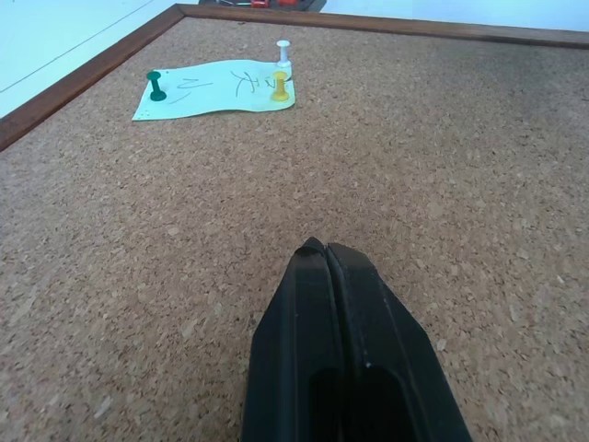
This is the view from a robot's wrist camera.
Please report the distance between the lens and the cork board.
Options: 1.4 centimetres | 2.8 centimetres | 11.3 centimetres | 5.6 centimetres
11.3 centimetres
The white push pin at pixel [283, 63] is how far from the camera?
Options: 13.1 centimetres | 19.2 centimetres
19.2 centimetres
